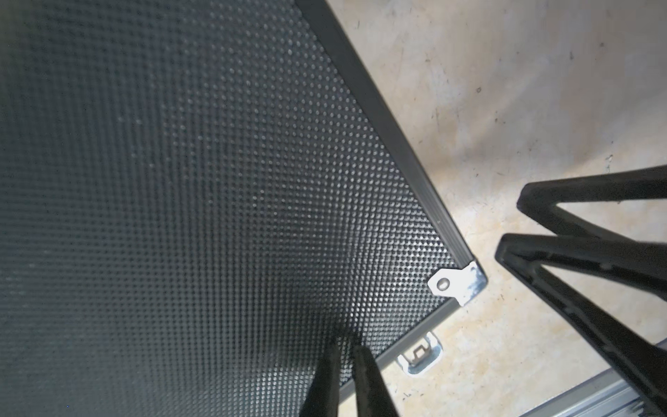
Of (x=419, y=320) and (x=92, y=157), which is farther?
(x=419, y=320)

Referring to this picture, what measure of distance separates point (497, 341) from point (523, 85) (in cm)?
17.9

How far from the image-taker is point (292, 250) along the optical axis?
7.5 centimetres

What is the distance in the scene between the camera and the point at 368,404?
0.062 meters

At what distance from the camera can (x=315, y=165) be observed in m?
0.070

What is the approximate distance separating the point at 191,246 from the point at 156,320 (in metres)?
0.028

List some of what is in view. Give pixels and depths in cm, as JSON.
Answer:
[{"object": "dimpled lid", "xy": [178, 180], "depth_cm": 6.7}]

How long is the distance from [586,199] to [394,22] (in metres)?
0.112

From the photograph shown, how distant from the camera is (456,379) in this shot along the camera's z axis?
0.193m

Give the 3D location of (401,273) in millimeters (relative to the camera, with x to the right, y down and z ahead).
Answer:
(24, 22, 83)

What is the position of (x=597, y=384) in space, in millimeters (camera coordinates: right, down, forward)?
(264, 165, 226)

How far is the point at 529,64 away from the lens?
5.30 inches

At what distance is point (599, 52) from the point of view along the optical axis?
13.9cm

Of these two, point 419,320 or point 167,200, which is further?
point 419,320

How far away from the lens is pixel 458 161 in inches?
5.63

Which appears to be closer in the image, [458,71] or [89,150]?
[89,150]

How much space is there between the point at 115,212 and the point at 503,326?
0.247 m

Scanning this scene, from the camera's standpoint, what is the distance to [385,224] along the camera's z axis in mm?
77
